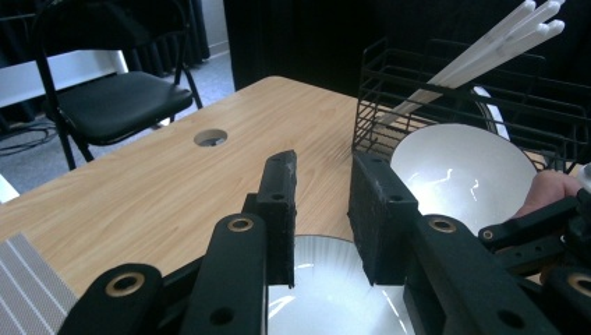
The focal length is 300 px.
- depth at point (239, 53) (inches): 56.3
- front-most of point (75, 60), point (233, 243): point (233, 243)
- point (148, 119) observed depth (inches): 36.2
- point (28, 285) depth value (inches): 10.4
